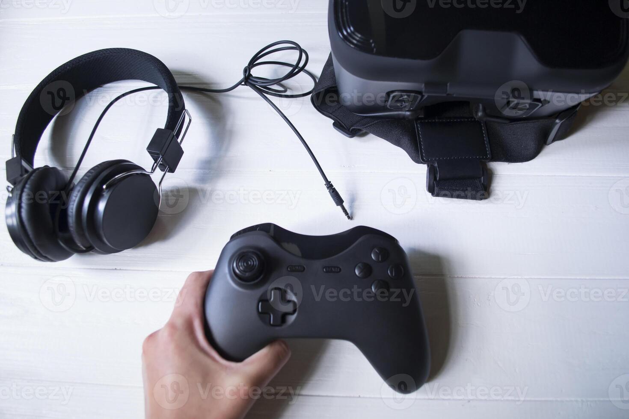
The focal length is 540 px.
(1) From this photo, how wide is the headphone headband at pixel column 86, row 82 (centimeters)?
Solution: approx. 13.0 cm
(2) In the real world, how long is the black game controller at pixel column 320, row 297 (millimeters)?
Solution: approx. 149 mm
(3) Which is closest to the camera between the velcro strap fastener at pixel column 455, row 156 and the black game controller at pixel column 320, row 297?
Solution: the black game controller
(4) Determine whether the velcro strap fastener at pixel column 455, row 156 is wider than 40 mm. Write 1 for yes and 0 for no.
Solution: 1
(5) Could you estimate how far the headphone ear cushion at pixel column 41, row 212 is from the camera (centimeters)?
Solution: approx. 38.3 cm
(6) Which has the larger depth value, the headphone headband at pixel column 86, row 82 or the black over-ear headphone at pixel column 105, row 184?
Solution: the headphone headband
